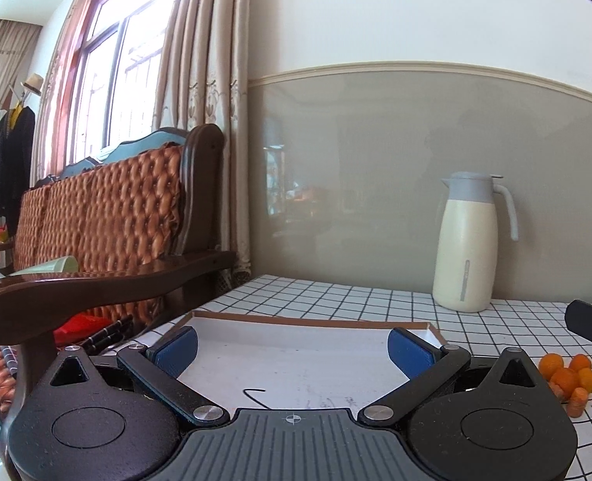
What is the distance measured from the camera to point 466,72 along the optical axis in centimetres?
53.7

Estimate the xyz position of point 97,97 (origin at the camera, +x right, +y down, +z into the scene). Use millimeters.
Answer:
(-1262, -945, 1371)

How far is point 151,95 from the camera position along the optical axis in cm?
108.8

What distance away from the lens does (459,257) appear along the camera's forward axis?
1.592 ft

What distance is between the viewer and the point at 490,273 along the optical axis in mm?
476

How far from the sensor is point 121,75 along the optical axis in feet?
3.834

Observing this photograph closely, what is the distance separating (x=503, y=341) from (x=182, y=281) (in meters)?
0.601

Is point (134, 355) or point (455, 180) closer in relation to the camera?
point (134, 355)

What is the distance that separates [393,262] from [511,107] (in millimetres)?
504

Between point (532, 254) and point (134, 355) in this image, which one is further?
point (532, 254)

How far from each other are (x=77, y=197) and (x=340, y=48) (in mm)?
1024

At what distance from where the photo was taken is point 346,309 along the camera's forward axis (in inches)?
20.69

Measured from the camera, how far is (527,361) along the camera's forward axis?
0.223ft

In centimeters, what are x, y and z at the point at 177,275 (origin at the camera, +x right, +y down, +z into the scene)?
(-23.4, 6.7, 53.9)

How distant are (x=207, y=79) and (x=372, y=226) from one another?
2.048 feet

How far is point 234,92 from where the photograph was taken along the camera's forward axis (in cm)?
71.7

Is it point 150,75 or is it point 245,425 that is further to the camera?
point 150,75

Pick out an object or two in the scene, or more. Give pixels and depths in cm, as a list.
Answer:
- orange cushion (100, 224): 75.0 cm
